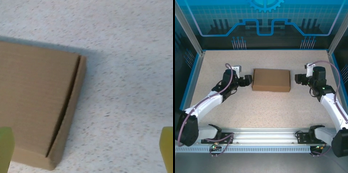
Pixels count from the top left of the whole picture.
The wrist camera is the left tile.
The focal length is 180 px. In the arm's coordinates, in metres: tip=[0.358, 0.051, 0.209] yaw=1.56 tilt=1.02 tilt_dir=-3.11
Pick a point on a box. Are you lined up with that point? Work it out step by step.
Box: at (4, 94)
Going straight down, the gripper lands at: (97, 165)
Gap right in the image ≈ -0.131 m
Gap up in the image ≈ 0.090 m
Image right, in the arm's axes = (cos(yaw), sin(yaw)) = (cos(1.56), sin(1.56)) = (0.011, 1.000)
Image up, in the arm's axes = (-sin(yaw), cos(yaw)) = (-1.000, 0.011)
Move = gap right × image right + gap up × image up = -0.131 × (0.011, 1.000) + 0.090 × (-1.000, 0.011) = (-0.091, -0.130) m
New position = tip + move = (0.358, 0.051) + (-0.091, -0.130) = (0.267, -0.079) m
Length of the move = √((-0.091)² + (-0.130)²) = 0.159 m
Lined up (within 0.02 m)? 0.159 ≥ 0.02, so no
